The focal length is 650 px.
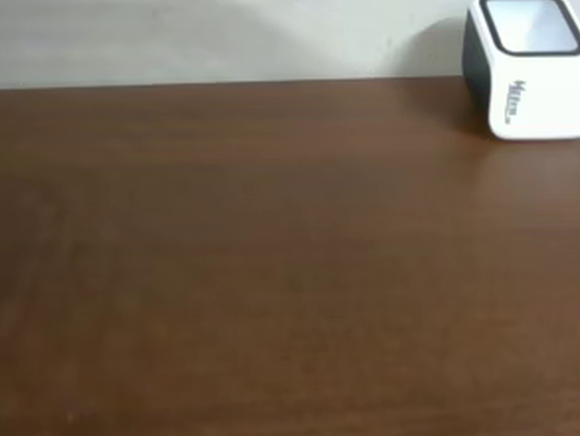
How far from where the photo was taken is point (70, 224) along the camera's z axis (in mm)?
429

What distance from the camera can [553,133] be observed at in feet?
1.681

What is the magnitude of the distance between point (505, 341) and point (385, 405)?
7.9 centimetres

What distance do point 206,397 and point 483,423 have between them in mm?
128

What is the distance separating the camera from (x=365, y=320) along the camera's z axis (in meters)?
0.356

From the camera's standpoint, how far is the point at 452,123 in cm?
54.8

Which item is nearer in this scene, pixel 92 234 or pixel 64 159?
pixel 92 234

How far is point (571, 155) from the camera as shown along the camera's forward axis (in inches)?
19.74

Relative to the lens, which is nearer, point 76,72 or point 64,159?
point 64,159

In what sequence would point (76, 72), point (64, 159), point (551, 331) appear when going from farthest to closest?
point (76, 72), point (64, 159), point (551, 331)

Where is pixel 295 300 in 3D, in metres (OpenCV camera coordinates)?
(0.003, 0.046, 0.368)

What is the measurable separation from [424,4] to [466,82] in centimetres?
8.4

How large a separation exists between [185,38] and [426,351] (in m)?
0.397

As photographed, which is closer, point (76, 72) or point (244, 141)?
point (244, 141)

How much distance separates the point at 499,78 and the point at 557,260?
0.552 feet

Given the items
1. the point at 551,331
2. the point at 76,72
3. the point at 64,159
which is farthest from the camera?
the point at 76,72

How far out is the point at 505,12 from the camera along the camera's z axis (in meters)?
0.538

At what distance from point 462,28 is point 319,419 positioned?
0.440m

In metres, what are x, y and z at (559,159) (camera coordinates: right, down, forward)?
(0.209, -0.046, 0.499)

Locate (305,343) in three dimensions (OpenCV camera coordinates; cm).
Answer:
(0.8, 6.5, 34.0)

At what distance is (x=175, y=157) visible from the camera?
19.75 inches

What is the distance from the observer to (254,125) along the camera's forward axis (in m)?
0.546

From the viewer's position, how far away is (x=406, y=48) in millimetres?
620
